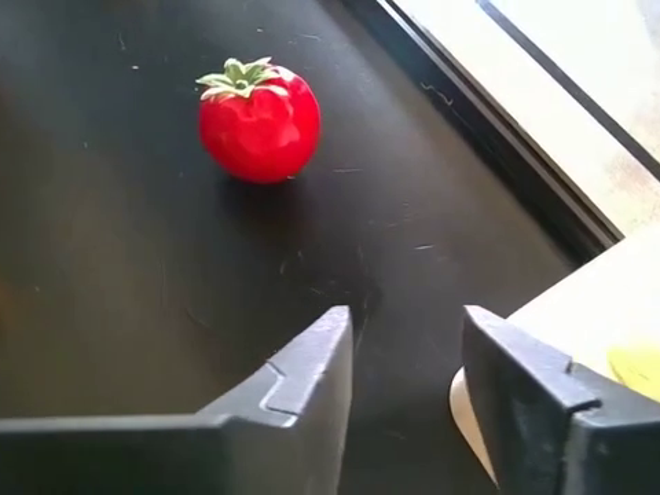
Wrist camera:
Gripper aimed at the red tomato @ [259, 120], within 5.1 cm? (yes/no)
no
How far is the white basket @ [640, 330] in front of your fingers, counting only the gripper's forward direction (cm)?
13.2
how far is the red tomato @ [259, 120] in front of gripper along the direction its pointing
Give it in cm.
14.9
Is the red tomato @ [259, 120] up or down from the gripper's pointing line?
up
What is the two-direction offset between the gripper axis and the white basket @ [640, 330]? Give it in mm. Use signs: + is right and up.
146, -80
